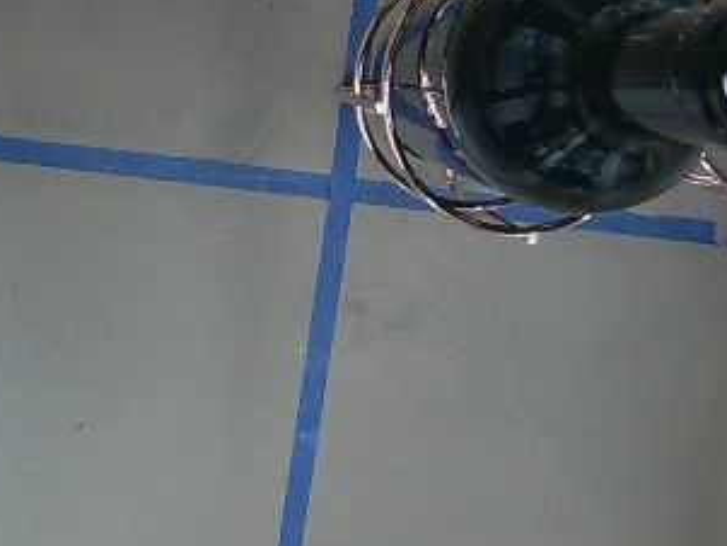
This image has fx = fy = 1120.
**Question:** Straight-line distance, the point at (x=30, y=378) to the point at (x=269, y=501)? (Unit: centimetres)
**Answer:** It comes to 11.1 cm.

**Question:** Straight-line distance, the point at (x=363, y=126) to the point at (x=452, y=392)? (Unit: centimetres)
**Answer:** It comes to 12.9 cm.

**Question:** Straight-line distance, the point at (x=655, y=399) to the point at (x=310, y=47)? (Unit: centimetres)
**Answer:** It comes to 20.4 cm.

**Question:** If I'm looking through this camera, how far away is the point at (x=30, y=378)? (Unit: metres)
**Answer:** Close to 0.443 m.

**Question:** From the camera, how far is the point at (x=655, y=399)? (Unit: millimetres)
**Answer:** Its depth is about 480 mm.

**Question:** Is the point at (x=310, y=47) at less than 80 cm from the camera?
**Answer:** Yes.

